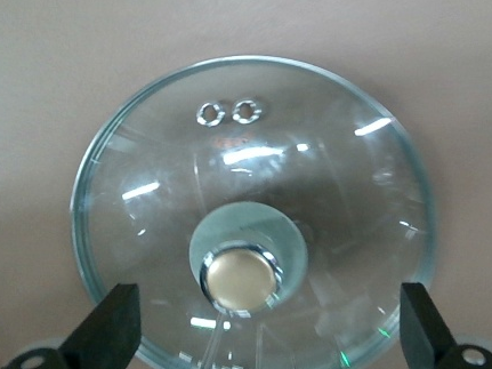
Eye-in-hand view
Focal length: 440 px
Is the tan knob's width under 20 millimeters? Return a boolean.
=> False
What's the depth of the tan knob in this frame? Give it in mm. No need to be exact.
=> Around 238 millimeters
